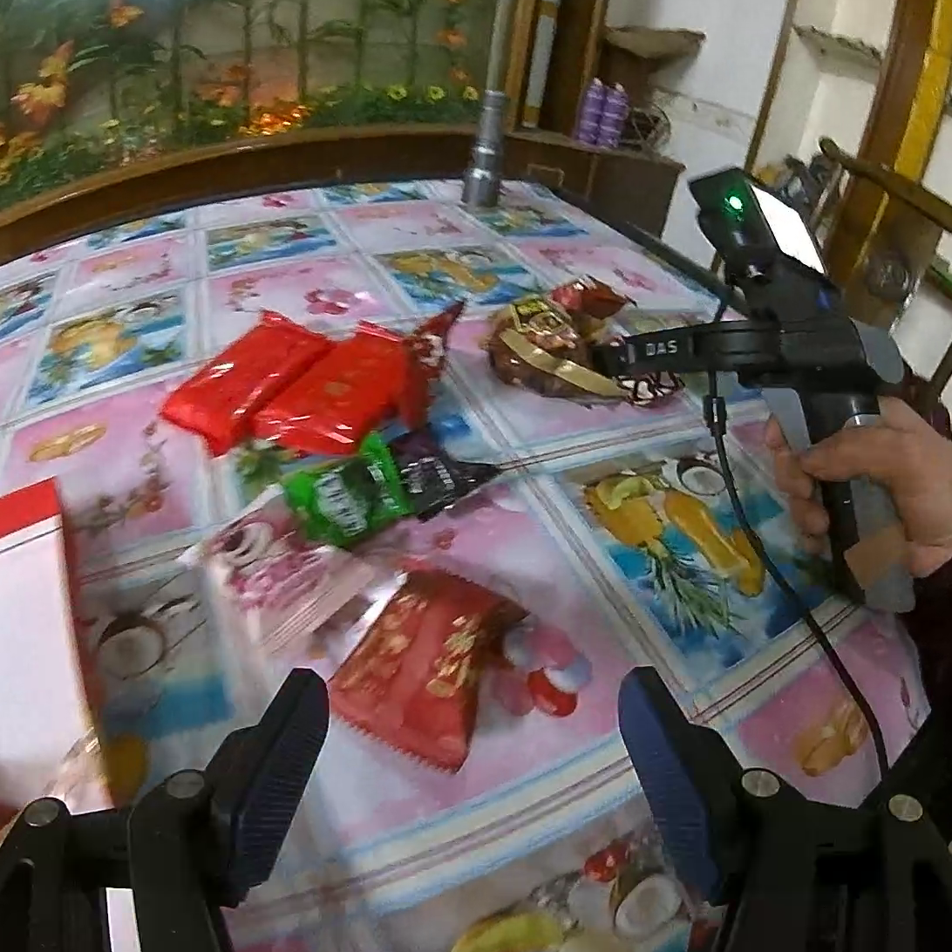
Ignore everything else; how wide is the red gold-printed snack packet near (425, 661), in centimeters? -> 4.2 cm
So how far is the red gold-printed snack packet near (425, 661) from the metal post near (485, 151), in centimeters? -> 60.1 cm
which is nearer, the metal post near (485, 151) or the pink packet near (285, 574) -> the pink packet
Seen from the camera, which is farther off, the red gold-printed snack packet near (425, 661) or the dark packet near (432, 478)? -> the dark packet
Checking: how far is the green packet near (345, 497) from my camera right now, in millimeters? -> 218 mm
